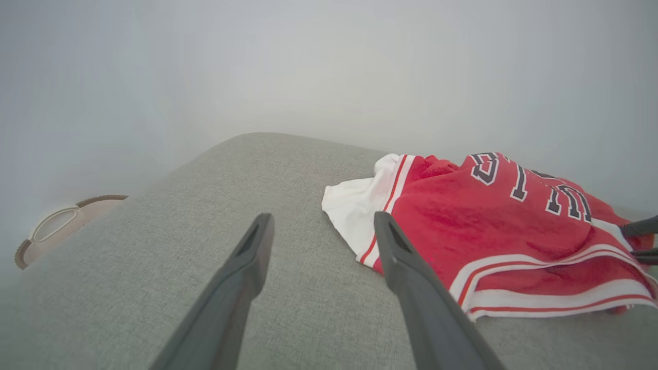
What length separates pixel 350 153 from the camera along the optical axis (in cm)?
43.8

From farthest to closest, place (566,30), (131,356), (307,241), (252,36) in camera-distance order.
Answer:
(252,36)
(566,30)
(307,241)
(131,356)

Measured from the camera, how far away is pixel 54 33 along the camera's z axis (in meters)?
0.482

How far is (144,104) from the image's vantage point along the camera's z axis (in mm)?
713

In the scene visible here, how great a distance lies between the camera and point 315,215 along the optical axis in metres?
0.296

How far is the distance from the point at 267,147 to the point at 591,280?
451mm

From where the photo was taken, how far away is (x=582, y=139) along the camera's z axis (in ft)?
1.595

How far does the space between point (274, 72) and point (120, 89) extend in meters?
0.429

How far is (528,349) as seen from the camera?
0.605ft

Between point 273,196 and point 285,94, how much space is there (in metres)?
0.355

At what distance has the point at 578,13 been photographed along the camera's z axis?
0.389 metres

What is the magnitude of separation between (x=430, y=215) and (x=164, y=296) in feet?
0.824

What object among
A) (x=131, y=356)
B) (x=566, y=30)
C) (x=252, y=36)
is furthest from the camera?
(x=252, y=36)

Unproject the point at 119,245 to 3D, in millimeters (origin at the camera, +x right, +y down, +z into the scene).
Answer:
(-223, 72, 264)

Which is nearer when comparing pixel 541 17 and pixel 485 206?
pixel 485 206

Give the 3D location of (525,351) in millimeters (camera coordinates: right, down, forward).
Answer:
(150, 132, 183)

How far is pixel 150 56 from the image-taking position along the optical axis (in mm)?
642

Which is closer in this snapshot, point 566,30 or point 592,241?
point 592,241

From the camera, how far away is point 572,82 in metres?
0.443

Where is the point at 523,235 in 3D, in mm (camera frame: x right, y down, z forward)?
(183, 54, 232)

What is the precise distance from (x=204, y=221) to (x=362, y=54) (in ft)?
1.402

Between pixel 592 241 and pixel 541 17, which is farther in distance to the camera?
pixel 541 17

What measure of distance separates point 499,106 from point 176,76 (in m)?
0.769
